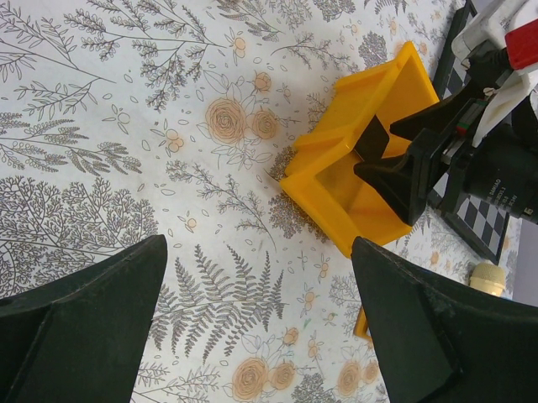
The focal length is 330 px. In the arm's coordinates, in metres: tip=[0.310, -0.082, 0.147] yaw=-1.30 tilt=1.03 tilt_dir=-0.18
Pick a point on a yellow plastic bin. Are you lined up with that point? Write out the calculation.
Yellow plastic bin: pixel (314, 193)
Spot straight below the gripper: (160, 228)
Offset right in the image ~ 0.121 m
Offset up in the image ~ 0.030 m
Image right, in the arm's axes = (cos(yaw), sin(yaw)) = (cos(-1.30), sin(-1.30)) = (0.267, -0.964)
Image up, in the arm's axes = (-sin(yaw), cos(yaw)) = (0.964, 0.267)
Move = offset right * image right + offset up * image up = 0.121 * (0.267, -0.964) + 0.030 * (0.964, 0.267) = (0.061, -0.109) m
New position = tip + move = (0.310, -0.082) + (0.061, -0.109) = (0.371, -0.191) m
Distance to move = sqrt(0.061**2 + (-0.109)**2) = 0.125 m
Lined up (within 0.02 m)? 0.125 >= 0.02, so no
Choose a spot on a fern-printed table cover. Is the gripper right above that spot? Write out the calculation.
Fern-printed table cover: pixel (154, 115)
Spot straight below the gripper: (160, 228)
Offset right in the image ~ -0.007 m
Offset up in the image ~ 0.087 m
Image right, in the arm's axes = (cos(yaw), sin(yaw)) = (cos(-1.30), sin(-1.30)) = (0.267, -0.964)
Image up, in the arm's axes = (-sin(yaw), cos(yaw)) = (0.964, 0.267)
Move = offset right * image right + offset up * image up = -0.007 * (0.267, -0.964) + 0.087 * (0.964, 0.267) = (0.082, 0.030) m
New position = tip + move = (0.310, -0.082) + (0.082, 0.030) = (0.392, -0.052) m
Distance to move = sqrt(0.082**2 + 0.030**2) = 0.087 m
Lined up (within 0.02 m)? 0.087 >= 0.02, so no
